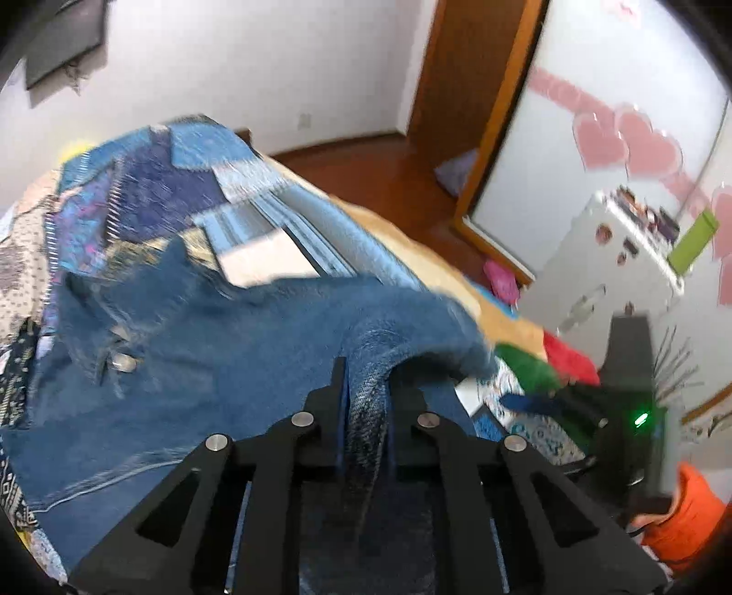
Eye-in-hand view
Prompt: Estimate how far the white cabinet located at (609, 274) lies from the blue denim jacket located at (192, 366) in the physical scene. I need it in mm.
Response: about 866mm

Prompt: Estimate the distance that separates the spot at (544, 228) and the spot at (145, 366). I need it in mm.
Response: about 1238mm

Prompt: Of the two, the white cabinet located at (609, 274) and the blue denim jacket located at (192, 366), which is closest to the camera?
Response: the blue denim jacket

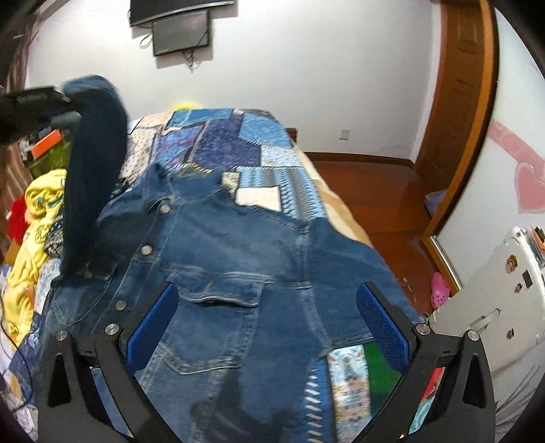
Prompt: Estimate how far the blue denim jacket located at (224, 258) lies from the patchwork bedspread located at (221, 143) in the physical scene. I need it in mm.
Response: about 455mm

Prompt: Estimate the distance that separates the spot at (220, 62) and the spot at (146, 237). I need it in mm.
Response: about 1407mm

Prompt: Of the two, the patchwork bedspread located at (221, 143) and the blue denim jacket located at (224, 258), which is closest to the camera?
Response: the blue denim jacket

